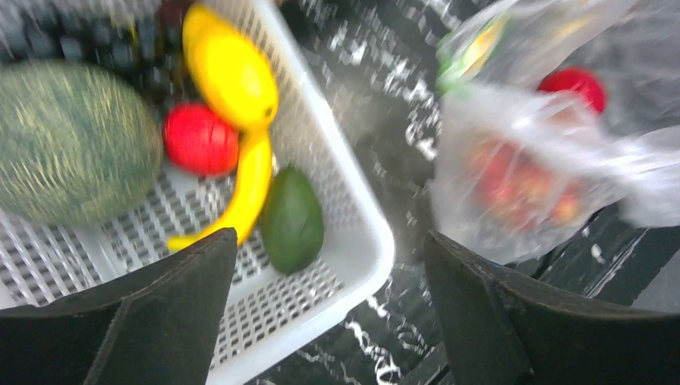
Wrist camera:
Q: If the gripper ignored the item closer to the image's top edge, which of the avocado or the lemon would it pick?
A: the avocado
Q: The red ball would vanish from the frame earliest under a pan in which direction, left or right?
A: right
